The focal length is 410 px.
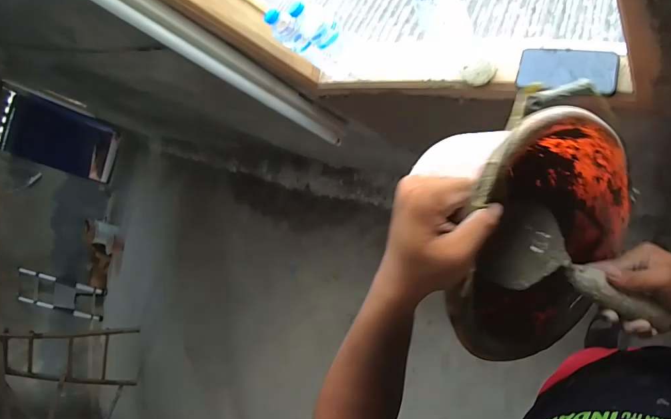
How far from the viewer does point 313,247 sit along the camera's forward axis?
2.067m

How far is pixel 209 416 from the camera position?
2365 millimetres

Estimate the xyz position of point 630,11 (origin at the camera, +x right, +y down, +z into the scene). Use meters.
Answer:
(0.287, -0.207, 0.301)

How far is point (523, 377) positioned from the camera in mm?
1335

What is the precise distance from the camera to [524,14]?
1562 mm

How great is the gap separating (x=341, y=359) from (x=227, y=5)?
667mm

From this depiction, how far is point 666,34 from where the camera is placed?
298 millimetres

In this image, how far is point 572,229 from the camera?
49.4 cm

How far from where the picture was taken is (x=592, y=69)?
55.0 centimetres

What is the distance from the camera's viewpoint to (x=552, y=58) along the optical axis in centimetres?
56.9

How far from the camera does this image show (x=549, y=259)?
356 mm

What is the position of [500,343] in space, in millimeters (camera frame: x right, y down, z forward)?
(175, 151, 411)

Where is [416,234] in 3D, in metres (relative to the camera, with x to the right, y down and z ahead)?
(0.064, 0.020, 0.324)
